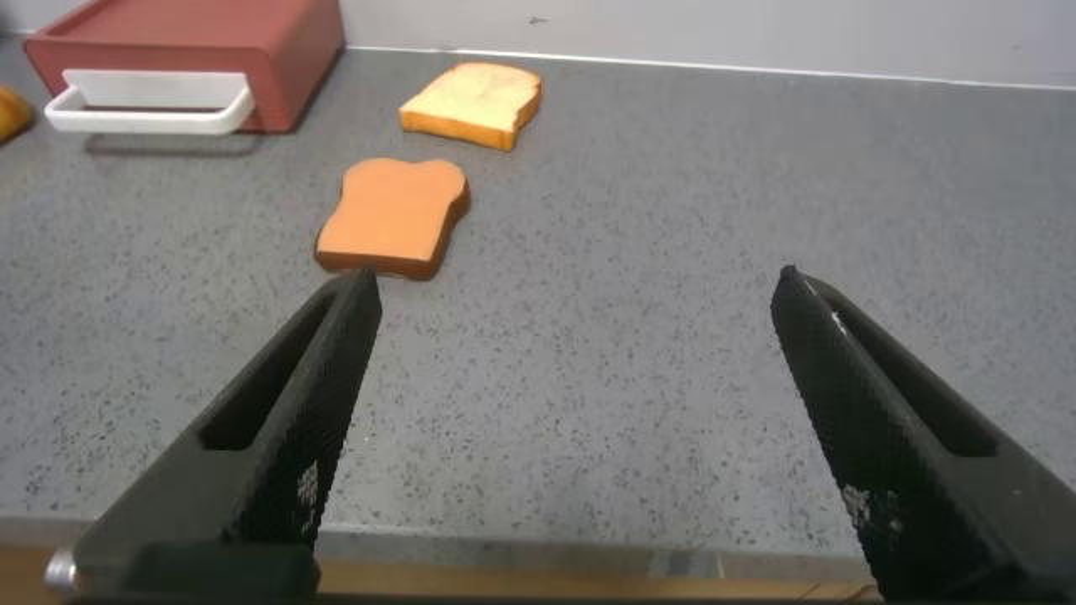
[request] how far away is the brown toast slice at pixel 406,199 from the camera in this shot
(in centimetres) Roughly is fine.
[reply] That's 36 centimetres.
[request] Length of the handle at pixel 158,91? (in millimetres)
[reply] around 144 millimetres
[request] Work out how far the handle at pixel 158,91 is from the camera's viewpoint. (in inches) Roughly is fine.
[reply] That's 16 inches.
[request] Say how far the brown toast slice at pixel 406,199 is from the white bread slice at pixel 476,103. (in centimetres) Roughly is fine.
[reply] Around 14 centimetres.
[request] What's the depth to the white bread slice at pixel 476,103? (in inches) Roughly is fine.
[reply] The white bread slice at pixel 476,103 sits about 18 inches away.
